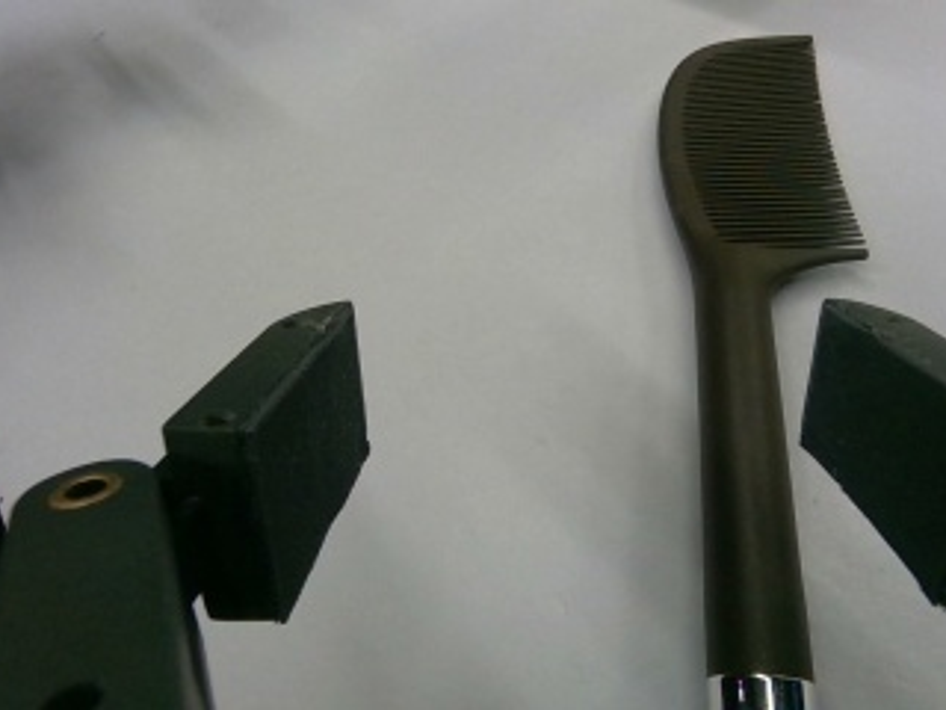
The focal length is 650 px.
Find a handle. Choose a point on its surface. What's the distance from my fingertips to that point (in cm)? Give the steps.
Where the fingertips would meet: at (590, 392), depth ≈ 11.2 cm
Handle: at (755, 604), depth ≈ 11.8 cm
Ahead = object depth - fingertip depth = 11.8 - 11.2 = 0.6 cm
Right of the fingertips ≈ 3.1 cm
Down from the fingertips ≈ 4.0 cm
Distance = √(ahead² + right² + down²) = √(0.6² + 3.1² + 4.0²) = 5.1 cm
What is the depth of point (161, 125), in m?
0.292
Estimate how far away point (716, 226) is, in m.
0.178
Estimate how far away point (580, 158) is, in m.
0.218
